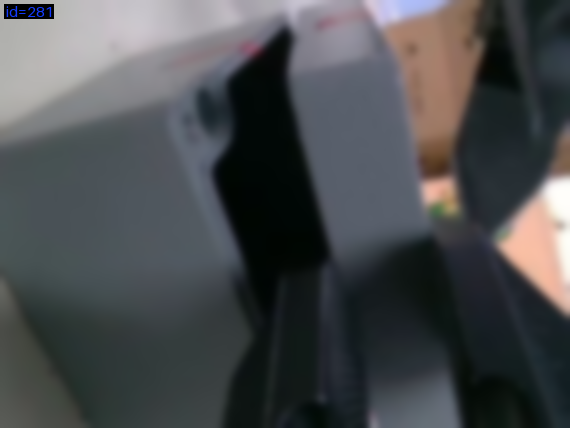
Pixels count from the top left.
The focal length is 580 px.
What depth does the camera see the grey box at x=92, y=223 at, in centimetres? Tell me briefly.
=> The camera is separated from the grey box at x=92, y=223 by 9.1 centimetres.
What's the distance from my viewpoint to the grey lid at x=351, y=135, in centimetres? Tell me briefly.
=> The camera is separated from the grey lid at x=351, y=135 by 8.3 centimetres.
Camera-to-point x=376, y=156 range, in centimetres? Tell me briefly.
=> Point x=376, y=156 sits 8.4 centimetres from the camera.
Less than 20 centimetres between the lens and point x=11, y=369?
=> Yes
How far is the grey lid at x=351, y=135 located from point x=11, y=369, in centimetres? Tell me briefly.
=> The distance separating the grey lid at x=351, y=135 and point x=11, y=369 is roughly 6.6 centimetres.
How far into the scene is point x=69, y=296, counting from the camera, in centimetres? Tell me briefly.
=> The range from the camera to point x=69, y=296 is 9.8 centimetres.
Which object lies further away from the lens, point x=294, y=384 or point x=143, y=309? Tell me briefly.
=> Of point x=294, y=384 and point x=143, y=309, the one with the larger depth is point x=143, y=309.
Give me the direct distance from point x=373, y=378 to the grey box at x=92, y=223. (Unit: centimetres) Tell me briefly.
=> The vector from point x=373, y=378 to the grey box at x=92, y=223 has a length of 5.2 centimetres.
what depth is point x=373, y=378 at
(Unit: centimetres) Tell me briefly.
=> The distance between the lens and point x=373, y=378 is 9.8 centimetres.
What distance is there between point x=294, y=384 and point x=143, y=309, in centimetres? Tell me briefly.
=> The real-world distance between point x=294, y=384 and point x=143, y=309 is approximately 3.9 centimetres.
